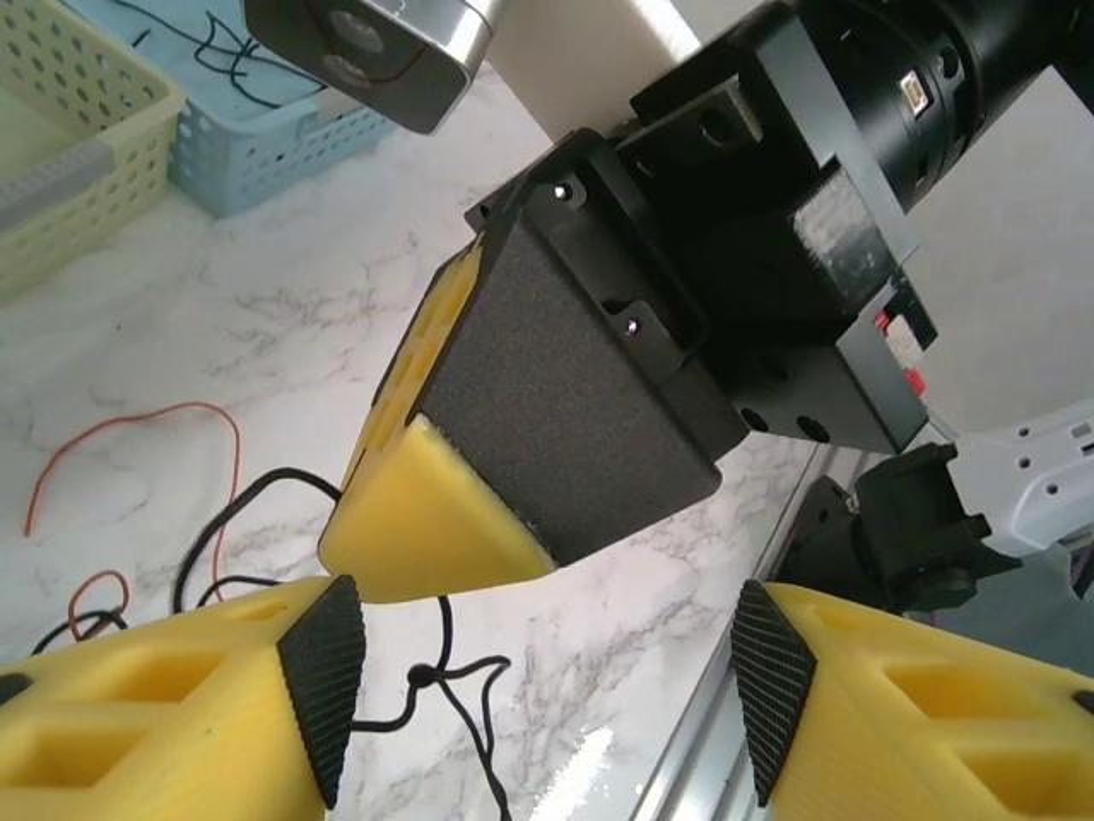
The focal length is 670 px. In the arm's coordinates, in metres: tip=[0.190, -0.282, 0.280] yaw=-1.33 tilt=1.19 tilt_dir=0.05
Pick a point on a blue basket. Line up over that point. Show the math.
Blue basket: pixel (241, 153)
Where the gripper would land: (293, 799)
Gap right in the picture ≈ -0.114 m
Gap up in the picture ≈ 0.323 m
Picture right, in the arm's axes = (cos(yaw), sin(yaw)) = (cos(-1.33), sin(-1.33)) = (0.238, -0.971)
Picture up, in the arm's axes = (-sin(yaw), cos(yaw)) = (0.971, 0.238)
Move = gap right * picture right + gap up * picture up = -0.114 * (0.238, -0.971) + 0.323 * (0.971, 0.238) = (0.287, 0.188) m
Goal = tip + move = (0.190, -0.282) + (0.287, 0.188) = (0.477, -0.094) m
Length of the move = sqrt(0.287^2 + 0.188^2) = 0.343 m
Lined up already (within 0.02 m)? 0.343 >= 0.02, so no
